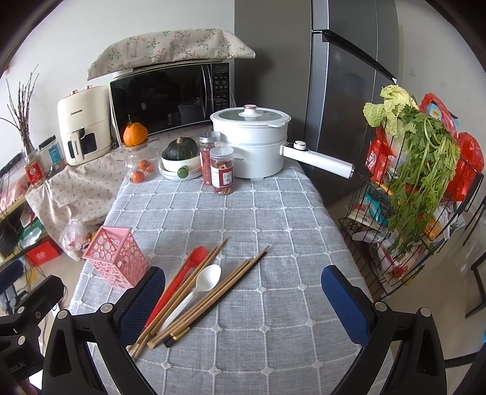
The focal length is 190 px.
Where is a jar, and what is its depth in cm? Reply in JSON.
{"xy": [221, 154], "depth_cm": 42.1}
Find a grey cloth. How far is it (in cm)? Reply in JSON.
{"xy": [275, 336], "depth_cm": 23.2}
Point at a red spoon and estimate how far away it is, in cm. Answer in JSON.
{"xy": [198, 255], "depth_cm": 34.2}
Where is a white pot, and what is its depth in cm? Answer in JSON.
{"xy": [255, 132], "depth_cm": 43.4}
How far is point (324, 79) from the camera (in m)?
0.444
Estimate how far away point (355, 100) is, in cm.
56.5
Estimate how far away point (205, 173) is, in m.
0.504
